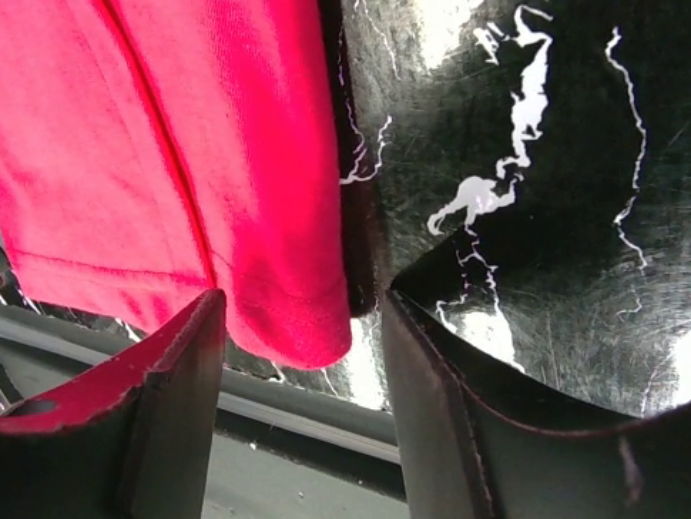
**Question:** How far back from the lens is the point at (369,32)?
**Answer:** Estimated at 11.3 cm.

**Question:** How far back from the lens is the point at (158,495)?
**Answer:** Estimated at 8.6 cm.

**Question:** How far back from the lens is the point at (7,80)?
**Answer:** Estimated at 16.9 cm.

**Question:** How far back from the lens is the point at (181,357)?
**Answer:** Estimated at 10.0 cm.

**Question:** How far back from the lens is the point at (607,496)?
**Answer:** Estimated at 4.8 cm.

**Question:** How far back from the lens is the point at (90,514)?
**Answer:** Estimated at 6.0 cm.

